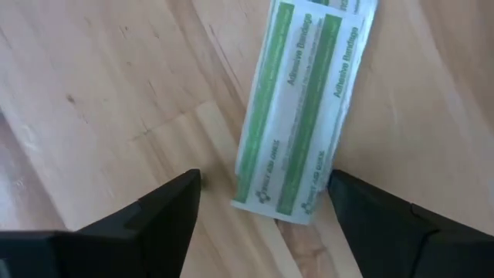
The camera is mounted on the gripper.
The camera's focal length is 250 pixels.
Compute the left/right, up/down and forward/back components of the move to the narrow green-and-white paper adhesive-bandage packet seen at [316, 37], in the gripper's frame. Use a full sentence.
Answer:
Using the gripper's own axes, the move from the fingertips to the narrow green-and-white paper adhesive-bandage packet seen at [316, 37] is 17 mm to the right, 60 mm up and 12 mm forward.
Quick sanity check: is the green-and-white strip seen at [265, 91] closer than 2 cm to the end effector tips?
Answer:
no
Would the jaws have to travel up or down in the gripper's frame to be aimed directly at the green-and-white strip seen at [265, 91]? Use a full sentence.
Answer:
In the end effector's frame, the vertical direction toward the green-and-white strip seen at [265, 91] is up.
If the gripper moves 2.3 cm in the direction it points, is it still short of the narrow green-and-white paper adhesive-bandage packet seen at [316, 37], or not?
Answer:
no
